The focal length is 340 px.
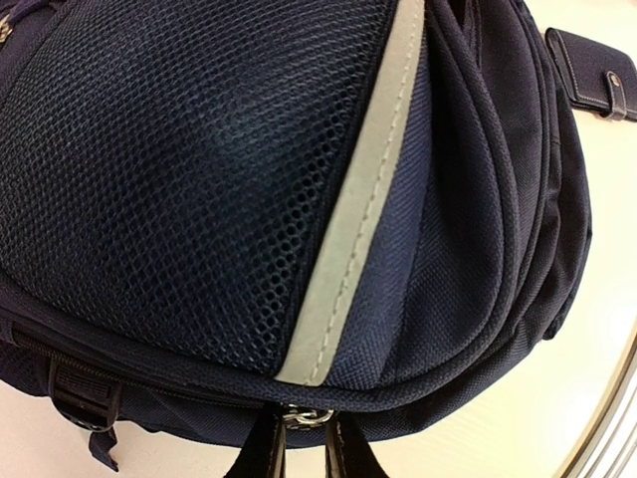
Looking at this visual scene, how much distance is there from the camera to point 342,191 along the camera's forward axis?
7.3cm

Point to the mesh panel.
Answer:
(180,169)

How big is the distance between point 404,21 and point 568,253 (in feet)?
0.43

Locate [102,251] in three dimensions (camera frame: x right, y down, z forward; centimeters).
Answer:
(-5.0, 0.4, 7.0)

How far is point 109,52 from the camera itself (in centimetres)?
7.3

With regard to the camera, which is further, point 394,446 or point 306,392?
point 394,446

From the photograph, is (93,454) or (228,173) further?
(93,454)

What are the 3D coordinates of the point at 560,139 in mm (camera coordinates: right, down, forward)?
(128, -47, 135)

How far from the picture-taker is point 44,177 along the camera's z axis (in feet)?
0.23

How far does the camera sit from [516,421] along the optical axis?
184mm

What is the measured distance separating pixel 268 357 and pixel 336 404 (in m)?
0.02

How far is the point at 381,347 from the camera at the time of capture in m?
0.08

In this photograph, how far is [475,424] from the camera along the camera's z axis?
0.608 feet

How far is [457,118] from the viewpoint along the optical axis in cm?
8.8

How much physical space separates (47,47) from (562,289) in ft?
0.74

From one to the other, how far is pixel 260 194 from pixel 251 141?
12 millimetres

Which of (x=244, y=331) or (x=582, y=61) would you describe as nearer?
(x=244, y=331)

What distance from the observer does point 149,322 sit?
0.229ft
